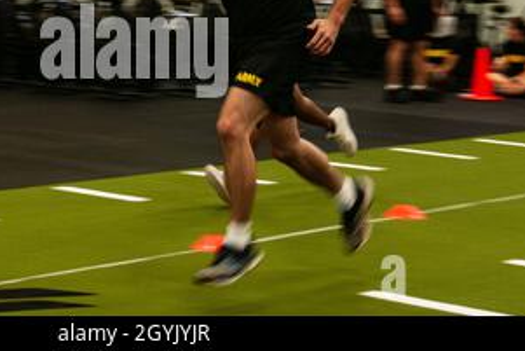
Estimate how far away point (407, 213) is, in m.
7.27
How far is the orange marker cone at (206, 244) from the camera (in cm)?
639.5
